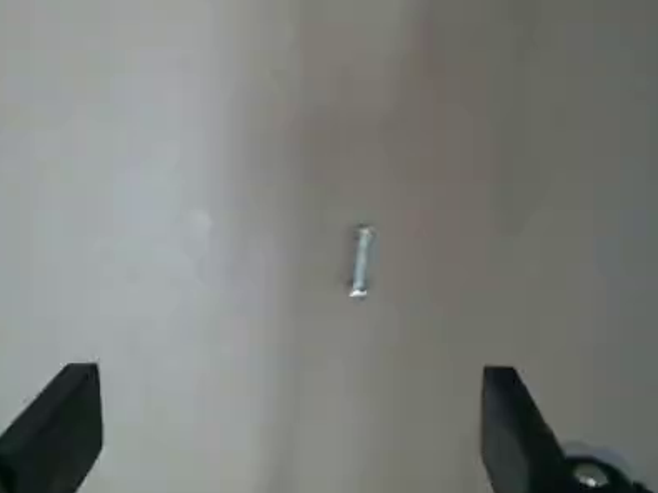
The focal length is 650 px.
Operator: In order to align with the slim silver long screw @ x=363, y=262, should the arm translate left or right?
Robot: Pretty sure it's right.
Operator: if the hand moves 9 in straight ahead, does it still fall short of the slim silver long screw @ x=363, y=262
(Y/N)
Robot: N
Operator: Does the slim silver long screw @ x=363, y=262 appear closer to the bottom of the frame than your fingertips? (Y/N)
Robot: N.
